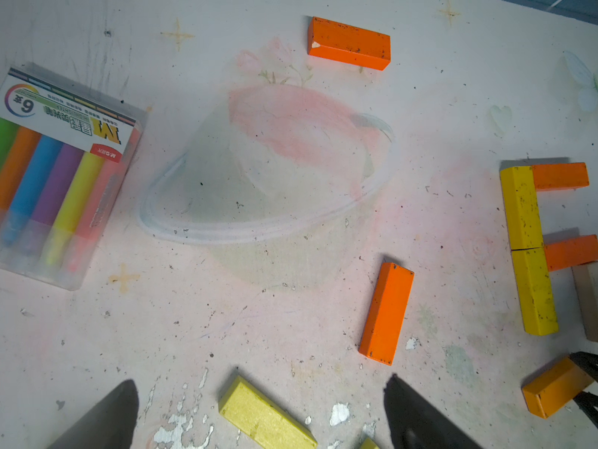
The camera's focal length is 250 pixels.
| fingertip-nearest of the orange block at 341,42, the yellow block at 516,176 | The orange block. |
| the orange wooden plank at 556,176 sideways correction | Right 35.0cm. |
| forward gripper travel left to the orange wooden plank at 556,176 | 23.4cm. |
| Wrist-cam up/down from the gripper axis toward the orange wooden plank at 556,176 | Up. |
